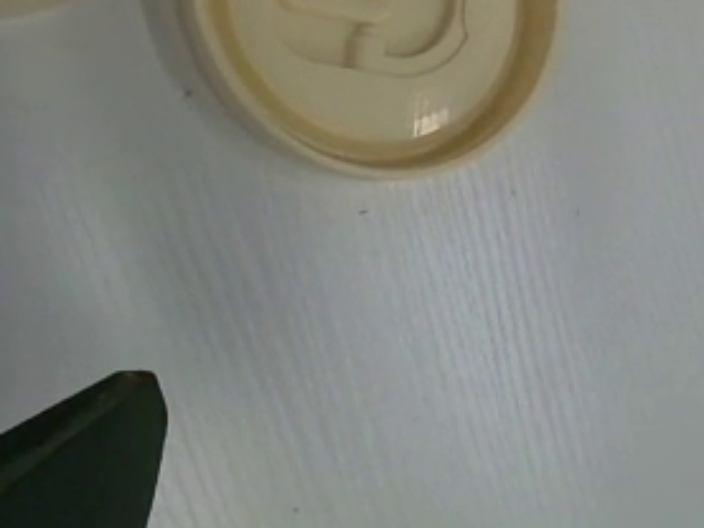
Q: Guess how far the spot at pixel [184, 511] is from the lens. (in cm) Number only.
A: 29.0
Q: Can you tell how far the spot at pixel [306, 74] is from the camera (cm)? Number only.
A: 29.1
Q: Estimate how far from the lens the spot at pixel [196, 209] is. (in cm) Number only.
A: 28.9
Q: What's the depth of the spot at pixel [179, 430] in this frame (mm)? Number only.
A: 289
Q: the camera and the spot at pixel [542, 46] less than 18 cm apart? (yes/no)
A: no
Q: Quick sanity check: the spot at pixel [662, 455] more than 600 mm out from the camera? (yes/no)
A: no
